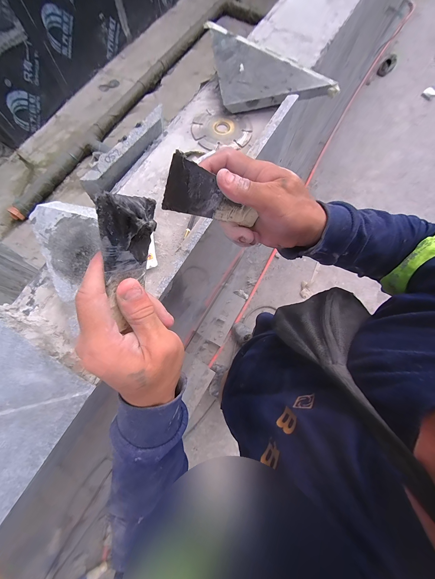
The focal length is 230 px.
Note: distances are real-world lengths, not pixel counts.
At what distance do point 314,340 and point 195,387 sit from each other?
41.37 inches

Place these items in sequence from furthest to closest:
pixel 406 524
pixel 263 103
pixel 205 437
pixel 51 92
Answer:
1. pixel 51 92
2. pixel 205 437
3. pixel 263 103
4. pixel 406 524

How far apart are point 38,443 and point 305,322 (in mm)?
339

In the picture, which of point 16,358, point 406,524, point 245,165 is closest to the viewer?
point 406,524

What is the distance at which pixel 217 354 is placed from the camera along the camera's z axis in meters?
1.390

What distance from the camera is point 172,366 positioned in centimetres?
17.7

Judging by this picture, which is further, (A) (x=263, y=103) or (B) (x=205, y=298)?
(B) (x=205, y=298)

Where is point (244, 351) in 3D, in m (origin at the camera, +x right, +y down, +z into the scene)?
(0.069, 0.159, 0.577)

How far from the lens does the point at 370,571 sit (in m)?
0.133

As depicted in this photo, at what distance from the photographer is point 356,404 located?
0.193 m

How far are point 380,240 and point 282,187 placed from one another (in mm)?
168

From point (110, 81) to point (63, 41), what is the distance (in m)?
0.328

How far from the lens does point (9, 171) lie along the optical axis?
1.643 metres

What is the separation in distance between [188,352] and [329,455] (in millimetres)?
1190

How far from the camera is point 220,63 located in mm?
409

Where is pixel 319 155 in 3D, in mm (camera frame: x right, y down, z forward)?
(801, -1058, 1778)

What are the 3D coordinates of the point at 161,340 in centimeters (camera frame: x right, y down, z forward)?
(-4.2, 3.8, 16.9)

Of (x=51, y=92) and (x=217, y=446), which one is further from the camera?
(x=51, y=92)

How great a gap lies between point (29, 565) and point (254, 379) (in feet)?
5.353

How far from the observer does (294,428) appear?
9.07 inches

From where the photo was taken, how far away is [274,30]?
0.489 metres

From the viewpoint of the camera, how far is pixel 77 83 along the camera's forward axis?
1817mm

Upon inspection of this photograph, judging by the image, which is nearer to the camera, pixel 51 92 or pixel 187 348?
pixel 187 348
